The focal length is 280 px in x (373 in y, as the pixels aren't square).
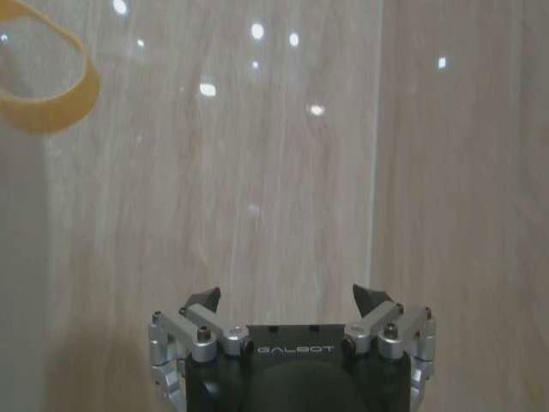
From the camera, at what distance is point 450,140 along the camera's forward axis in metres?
0.326

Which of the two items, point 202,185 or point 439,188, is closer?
point 439,188

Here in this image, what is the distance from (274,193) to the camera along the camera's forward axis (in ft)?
1.540

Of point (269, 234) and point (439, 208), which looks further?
point (269, 234)

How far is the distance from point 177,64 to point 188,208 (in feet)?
0.583

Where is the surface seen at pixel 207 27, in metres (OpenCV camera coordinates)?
(-0.120, -0.231, 0.462)

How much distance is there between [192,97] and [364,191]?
319 mm

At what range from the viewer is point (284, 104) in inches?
18.78

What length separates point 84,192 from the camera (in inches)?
16.63

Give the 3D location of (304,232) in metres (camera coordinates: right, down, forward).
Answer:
(0.044, 0.027, 0.475)

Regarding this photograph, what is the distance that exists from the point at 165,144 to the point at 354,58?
349mm

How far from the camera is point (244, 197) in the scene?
0.461m

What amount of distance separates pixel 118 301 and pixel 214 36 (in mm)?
356

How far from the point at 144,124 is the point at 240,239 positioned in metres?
0.207

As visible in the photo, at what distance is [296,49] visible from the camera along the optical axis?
0.485 meters

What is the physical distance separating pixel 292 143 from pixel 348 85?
13.2 centimetres

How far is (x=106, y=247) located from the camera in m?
0.424

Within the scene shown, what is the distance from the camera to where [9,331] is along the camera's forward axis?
39.9cm

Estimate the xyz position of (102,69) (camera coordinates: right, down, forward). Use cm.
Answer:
(-27.9, -16.8, 43.4)

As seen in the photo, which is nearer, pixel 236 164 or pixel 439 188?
pixel 439 188

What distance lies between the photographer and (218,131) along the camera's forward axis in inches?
18.02
